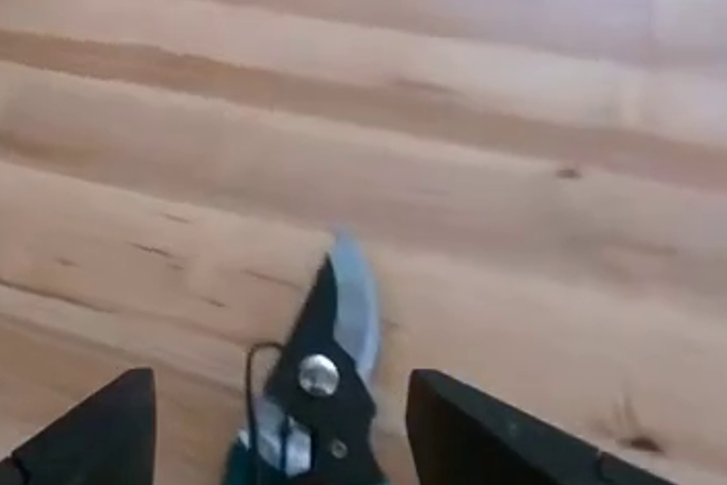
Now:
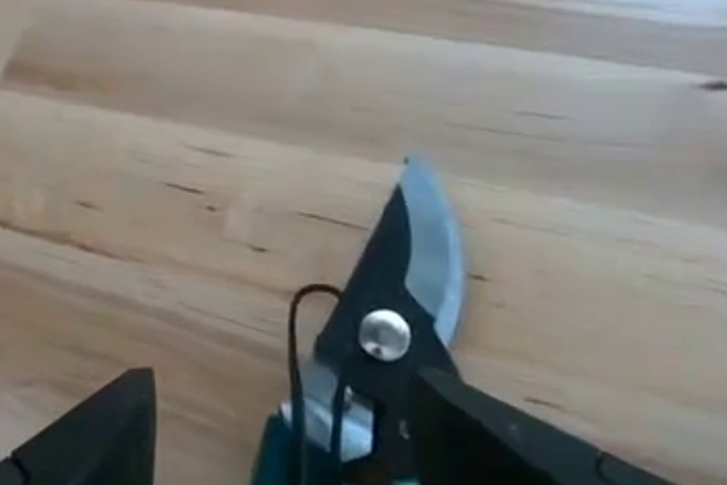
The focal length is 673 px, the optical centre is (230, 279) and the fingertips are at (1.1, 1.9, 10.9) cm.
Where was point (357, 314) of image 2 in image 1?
[297, 358]
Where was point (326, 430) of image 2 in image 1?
[274, 451]
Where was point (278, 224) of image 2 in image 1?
[230, 282]
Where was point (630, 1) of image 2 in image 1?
[502, 99]
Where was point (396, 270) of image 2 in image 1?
[326, 322]
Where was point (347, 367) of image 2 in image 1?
[289, 402]
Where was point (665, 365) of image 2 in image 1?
[525, 392]
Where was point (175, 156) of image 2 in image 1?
[140, 221]
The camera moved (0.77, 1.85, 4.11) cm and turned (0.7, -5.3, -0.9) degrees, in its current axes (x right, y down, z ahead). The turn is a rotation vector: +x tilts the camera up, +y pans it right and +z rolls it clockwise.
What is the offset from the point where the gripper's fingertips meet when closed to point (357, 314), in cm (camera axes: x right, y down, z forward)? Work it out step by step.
In image 1: (297, 358)
Lens distortion: small
Corrected for the turn = (297, 358) rotated by (-0.7, 5.3, 0.9) degrees = (359, 369)
Disparity in y = 369 - 314 = 55 px
Pixels from centre = 369 - 279 = 90 px
Depth = (focal length · move down - pixels from centre · move ahead) / disparity = (673 · 1.85 - 90 · 4.11) / 55 = (1245.05 - 369.9) / 55 = 875.15 / 55 = 15.9 cm
Right of the camera = (x - centre x) · depth / focal length = (357 - 230) · 15.9 / 673 = 3.0 cm
Down from the camera = (y - centre y) · depth / focal length = (314 - 279) · 15.9 / 673 = 0.8 cm
From the fingertips = (right, down, depth) - fingertips = (3.0, 0.8, 15.9) - (1.1, 1.9, 10.9) = (1.9, -1.1, 5.0) cm
Would closing now pinch that exact spot? no
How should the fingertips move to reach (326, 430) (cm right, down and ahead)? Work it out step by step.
In image 1: (274, 451)
Lens distortion: small
Corrected for the turn = (274, 451) rotated by (-0.7, 5.3, 0.9) degrees = (335, 463)
Disparity in y = 463 - 430 = 33 px
Pixels from centre = 463 - 279 = 184 px
Depth = (focal length · move down - pixels from centre · move ahead) / disparity = (673 · 1.85 - 184 · 4.11) / 33 = (1245.05 - 756.24) / 33 = 488.81 / 33 = 14.8 cm
Right of the camera = (x - centre x) · depth / focal length = (326 - 230) · 14.8 / 673 = 2.1 cm
Down from the camera = (y - centre y) · depth / focal length = (430 - 279) · 14.8 / 673 = 3.3 cm
From the fingertips = (right, down, depth) - fingertips = (2.1, 3.3, 14.8) - (1.1, 1.9, 10.9) = (1.0, 1.4, 3.9) cm
Would closing now pinch that exact spot? no
